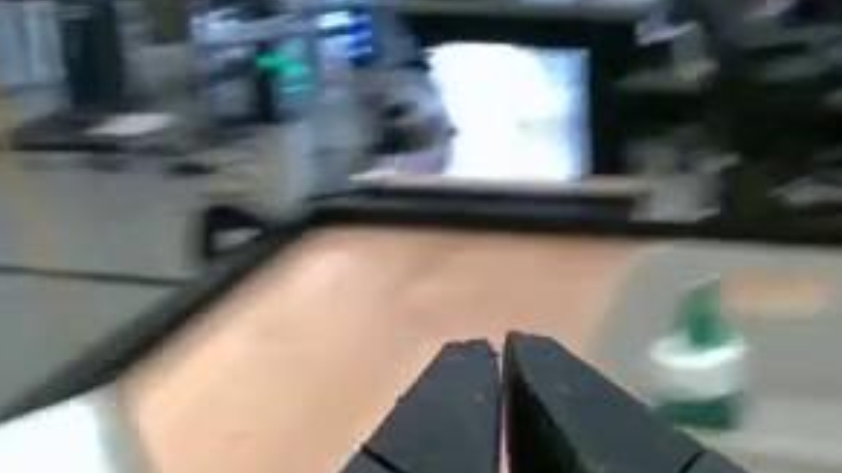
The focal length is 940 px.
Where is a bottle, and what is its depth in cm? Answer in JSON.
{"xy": [695, 384], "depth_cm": 33.8}
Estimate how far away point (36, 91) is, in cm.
474.1
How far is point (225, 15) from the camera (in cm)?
460.1
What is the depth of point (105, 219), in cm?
350.4
